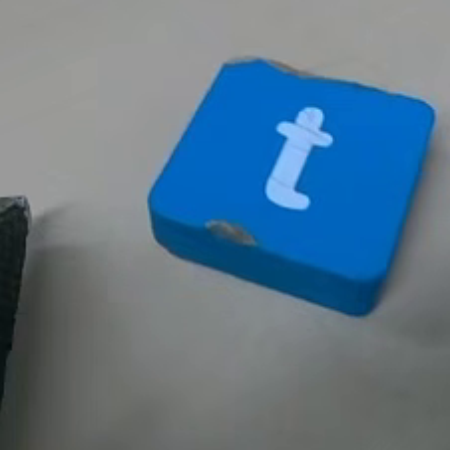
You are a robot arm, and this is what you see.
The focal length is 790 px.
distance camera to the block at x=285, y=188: 98 mm
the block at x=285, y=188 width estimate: 30 mm
